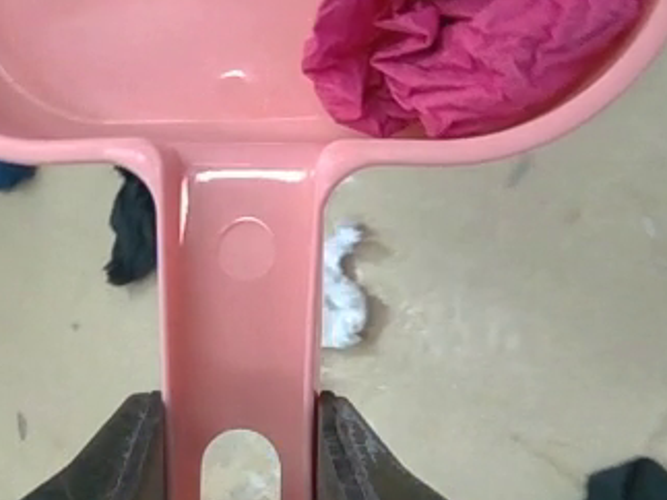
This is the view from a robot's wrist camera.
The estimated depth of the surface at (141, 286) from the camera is 16.7 in.
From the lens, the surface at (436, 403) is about 13.6 in away.
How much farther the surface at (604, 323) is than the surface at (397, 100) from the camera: 7.1 in.
